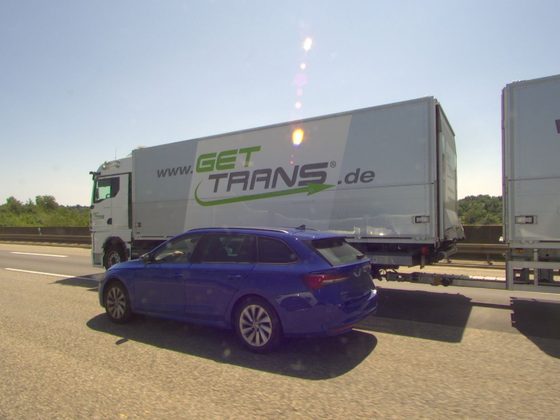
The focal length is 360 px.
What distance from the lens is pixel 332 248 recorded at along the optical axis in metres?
4.31

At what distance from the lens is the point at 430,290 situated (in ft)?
27.4

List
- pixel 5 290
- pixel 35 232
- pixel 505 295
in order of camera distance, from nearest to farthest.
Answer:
pixel 505 295 → pixel 5 290 → pixel 35 232

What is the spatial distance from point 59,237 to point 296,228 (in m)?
28.6

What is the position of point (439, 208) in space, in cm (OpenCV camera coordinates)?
(275, -3, 630)

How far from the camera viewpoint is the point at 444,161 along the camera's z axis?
20.8 feet

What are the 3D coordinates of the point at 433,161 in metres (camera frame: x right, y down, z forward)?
(2.68, -0.82, 6.39)

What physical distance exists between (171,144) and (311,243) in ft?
21.9

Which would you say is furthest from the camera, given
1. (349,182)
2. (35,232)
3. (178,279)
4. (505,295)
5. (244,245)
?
(35,232)

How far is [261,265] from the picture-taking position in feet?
14.2

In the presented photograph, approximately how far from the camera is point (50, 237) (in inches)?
1137

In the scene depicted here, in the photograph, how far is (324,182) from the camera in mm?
7429

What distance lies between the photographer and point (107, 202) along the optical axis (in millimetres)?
11251

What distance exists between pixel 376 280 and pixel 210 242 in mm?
2302

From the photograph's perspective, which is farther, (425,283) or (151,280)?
(425,283)

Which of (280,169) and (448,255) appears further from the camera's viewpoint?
(280,169)

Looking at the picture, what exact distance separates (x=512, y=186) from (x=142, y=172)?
29.1ft

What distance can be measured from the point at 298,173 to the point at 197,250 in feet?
11.1

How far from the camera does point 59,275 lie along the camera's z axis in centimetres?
1139

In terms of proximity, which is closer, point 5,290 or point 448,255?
point 448,255

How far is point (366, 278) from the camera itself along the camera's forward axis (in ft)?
14.7

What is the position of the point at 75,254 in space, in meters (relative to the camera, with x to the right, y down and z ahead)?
(-10.94, 2.28, 19.53)

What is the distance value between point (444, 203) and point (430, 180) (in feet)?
1.45
